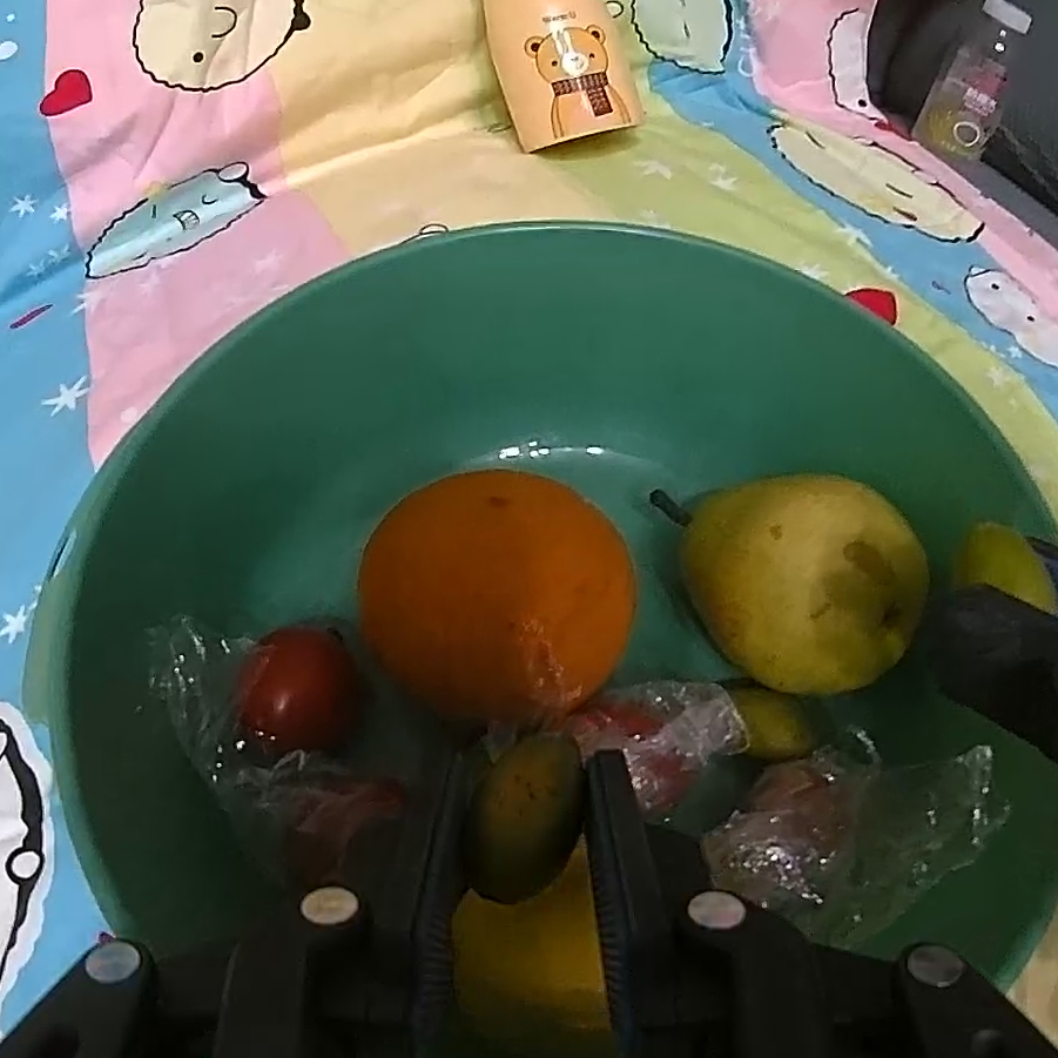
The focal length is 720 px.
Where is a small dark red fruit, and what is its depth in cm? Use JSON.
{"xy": [298, 687], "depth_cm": 16.1}
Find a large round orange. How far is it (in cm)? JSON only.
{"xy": [498, 593], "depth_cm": 15.0}
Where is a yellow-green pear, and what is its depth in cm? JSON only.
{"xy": [803, 581], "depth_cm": 15.3}
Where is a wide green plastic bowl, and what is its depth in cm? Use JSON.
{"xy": [251, 388], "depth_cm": 15.4}
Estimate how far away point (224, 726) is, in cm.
15.1
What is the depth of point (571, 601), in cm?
15.2
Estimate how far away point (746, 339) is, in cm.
17.9
